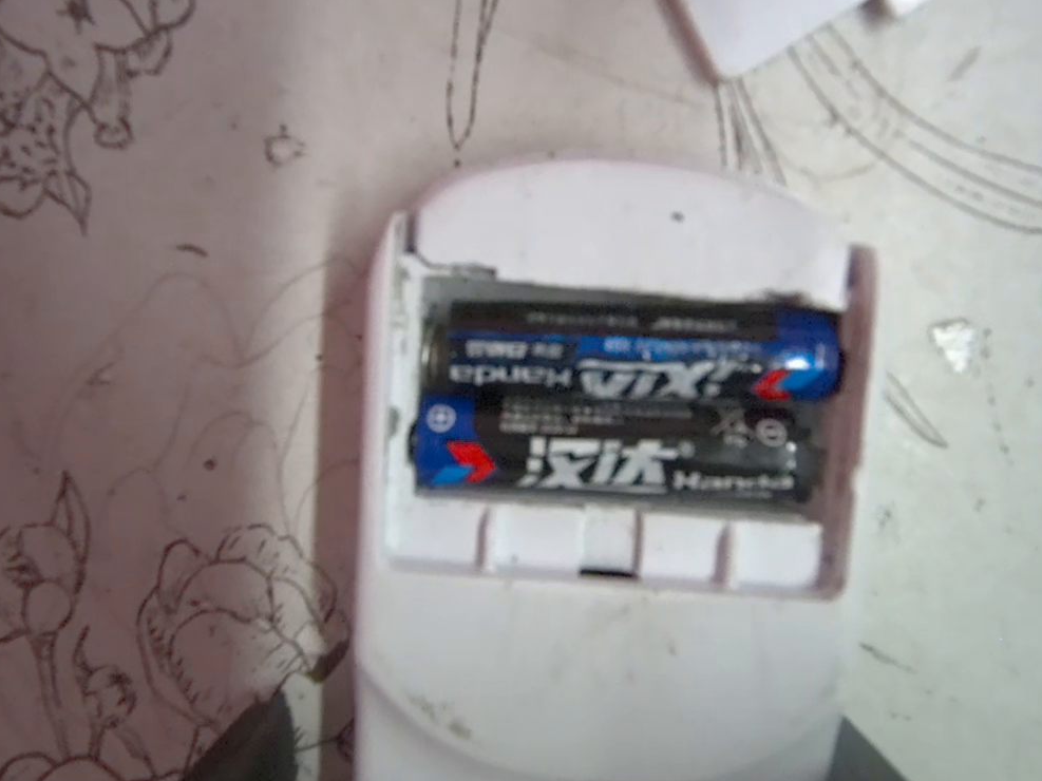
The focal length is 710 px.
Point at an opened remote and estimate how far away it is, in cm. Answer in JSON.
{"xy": [599, 769], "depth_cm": 7.8}
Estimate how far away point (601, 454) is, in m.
0.078
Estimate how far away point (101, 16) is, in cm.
8.9
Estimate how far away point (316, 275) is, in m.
0.092
